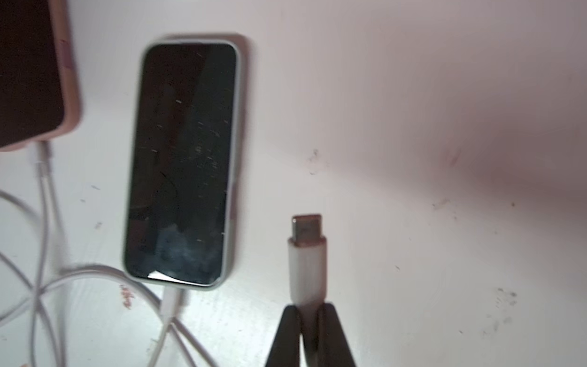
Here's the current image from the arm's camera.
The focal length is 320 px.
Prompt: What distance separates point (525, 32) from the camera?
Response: 6.9 in

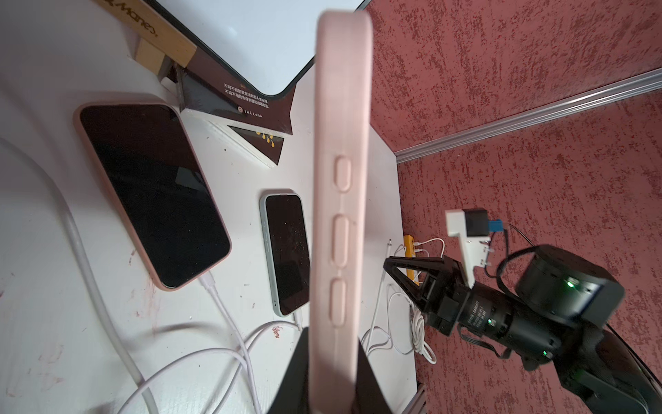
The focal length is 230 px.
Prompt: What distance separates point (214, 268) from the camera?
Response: 9.4 in

